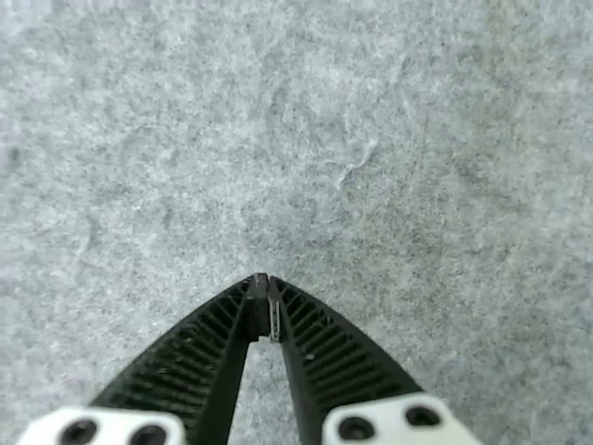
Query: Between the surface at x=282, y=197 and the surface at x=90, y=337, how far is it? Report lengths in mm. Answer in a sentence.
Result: The surface at x=282, y=197 lies at a distance from the surface at x=90, y=337 of about 75 mm.
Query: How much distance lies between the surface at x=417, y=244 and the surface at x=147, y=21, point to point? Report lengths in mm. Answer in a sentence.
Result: The segment joining the surface at x=417, y=244 and the surface at x=147, y=21 has a length of 111 mm.
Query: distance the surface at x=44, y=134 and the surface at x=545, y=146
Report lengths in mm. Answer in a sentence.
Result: The actual distance between the surface at x=44, y=134 and the surface at x=545, y=146 is close to 160 mm.
